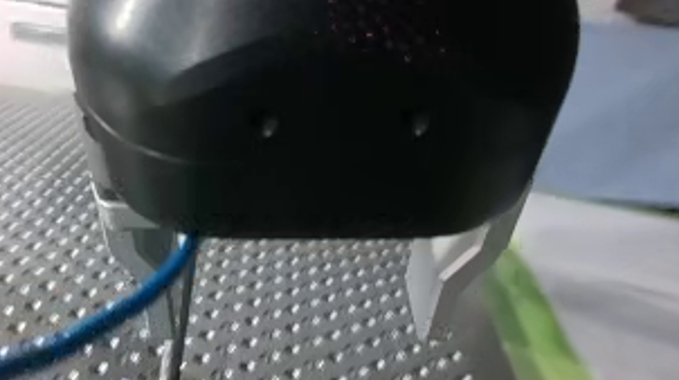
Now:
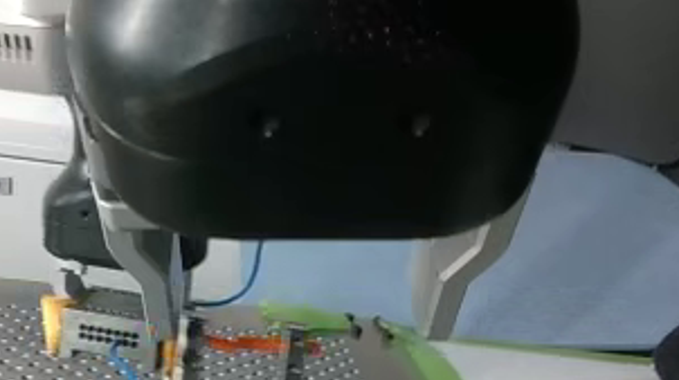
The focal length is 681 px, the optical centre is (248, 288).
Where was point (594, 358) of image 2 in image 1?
[640, 211]
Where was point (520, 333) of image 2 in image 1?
[568, 186]
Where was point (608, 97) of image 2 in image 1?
out of view
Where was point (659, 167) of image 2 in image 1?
out of view
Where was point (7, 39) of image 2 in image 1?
out of view
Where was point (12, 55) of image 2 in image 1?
out of view
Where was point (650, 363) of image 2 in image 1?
out of view
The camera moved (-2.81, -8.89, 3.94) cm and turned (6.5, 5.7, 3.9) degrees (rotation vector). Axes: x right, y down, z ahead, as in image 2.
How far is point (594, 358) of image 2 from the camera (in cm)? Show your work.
Same point in image 1: (640, 211)
Lens distortion: small
With the camera's turn undone = (640, 211) rotated by (-6.5, -5.7, -3.9) degrees = (549, 268)
Disparity in y = 268 − 358 = -90 px
Pixels from centre = 268 − 288 = -20 px
Depth = (focal length × move down − pixels from centre × move ahead) ÷ disparity = (681 × (-8.89) − (-20) × 3.94) ÷ (-90) = (-6054.09 − (-78.8)) ÷ (-90) = -5975.29 ÷ (-90) = 66.4 cm
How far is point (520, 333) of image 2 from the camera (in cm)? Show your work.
Same point in image 1: (568, 186)
Lens distortion: small
With the camera's turn undone = (568, 186) rotated by (-6.5, -5.7, -3.9) degrees = (481, 248)
Disparity in y = 248 − 333 = -85 px
Pixels from centre = 248 − 288 = -40 px
Depth = (focal length × move down − pixels from centre × move ahead) ÷ disparity = (681 × (-8.89) − (-40) × 3.94) ÷ (-85) = (-6054.09 − (-157.6)) ÷ (-85) = -5896.49 ÷ (-85) = 69.4 cm
